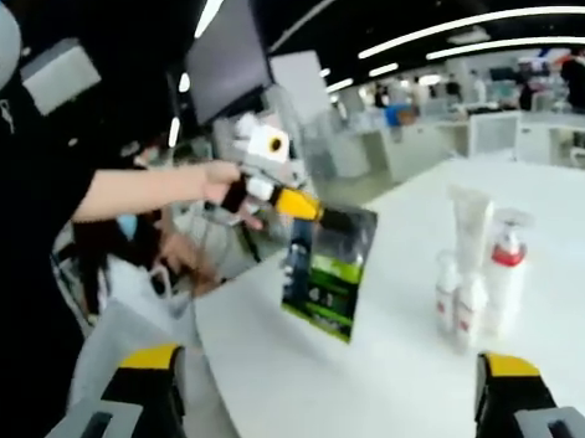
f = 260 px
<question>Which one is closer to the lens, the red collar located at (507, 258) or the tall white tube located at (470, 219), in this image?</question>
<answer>the red collar</answer>
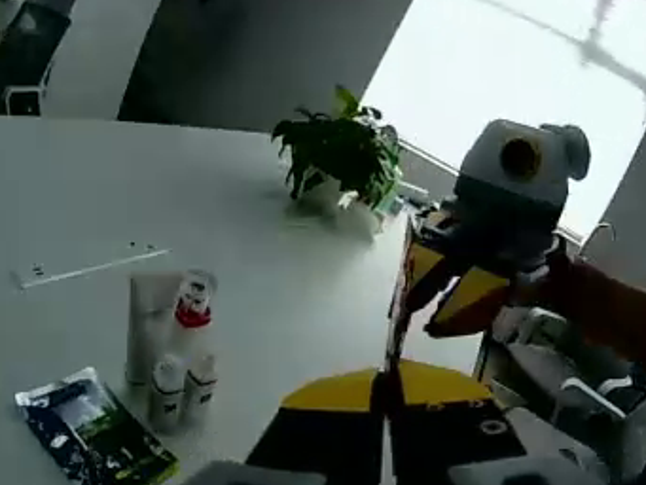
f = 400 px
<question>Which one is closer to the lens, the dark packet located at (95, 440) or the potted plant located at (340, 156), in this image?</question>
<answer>the dark packet</answer>
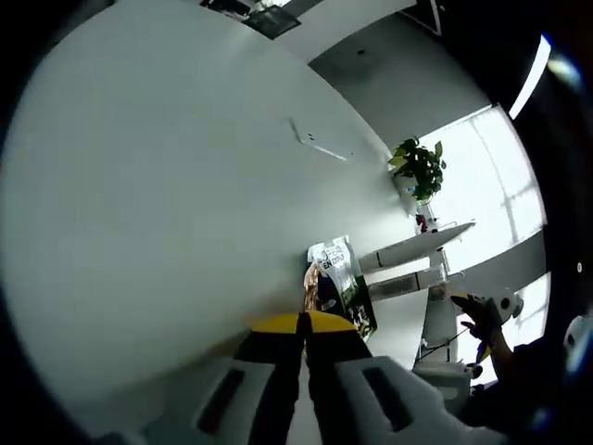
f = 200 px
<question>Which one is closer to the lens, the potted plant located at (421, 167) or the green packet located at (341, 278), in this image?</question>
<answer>the green packet</answer>
